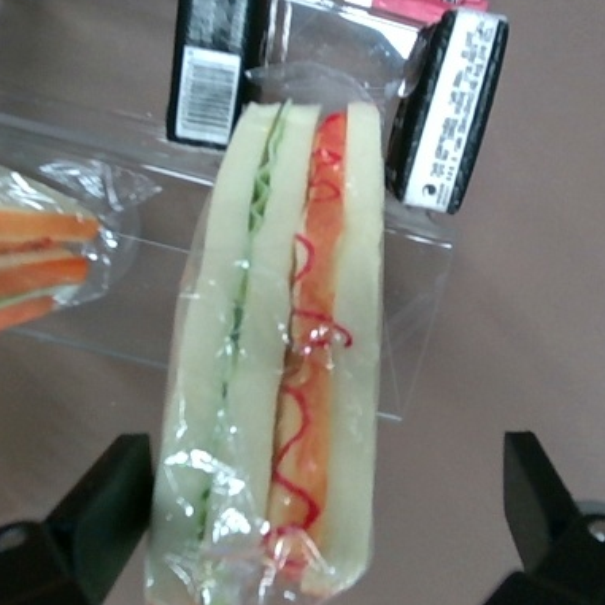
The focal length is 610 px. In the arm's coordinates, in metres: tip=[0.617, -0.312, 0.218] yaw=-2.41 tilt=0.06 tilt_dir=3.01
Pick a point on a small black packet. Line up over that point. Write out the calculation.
Small black packet: at (454, 65)
Going straight down, the gripper lands at: (333, 439)
Gap right in the picture ~ 0.045 m
Gap up in the picture ~ 0.098 m
Picture right, in the arm's axes = (cos(yaw), sin(yaw)) = (cos(-2.41), sin(-2.41)) = (-0.744, -0.668)
Picture up, in the arm's axes = (-sin(yaw), cos(yaw)) = (0.668, -0.744)
Move = gap right * picture right + gap up * picture up = 0.045 * (-0.744, -0.668) + 0.098 * (0.668, -0.744) = (0.032, -0.103) m
New position = tip + move = (0.617, -0.312) + (0.032, -0.103) = (0.649, -0.415) m
Length of the move = sqrt(0.032**2 + (-0.103)**2) = 0.108 m
Lined up already (within 0.02 m)? 0.108 >= 0.02, so no
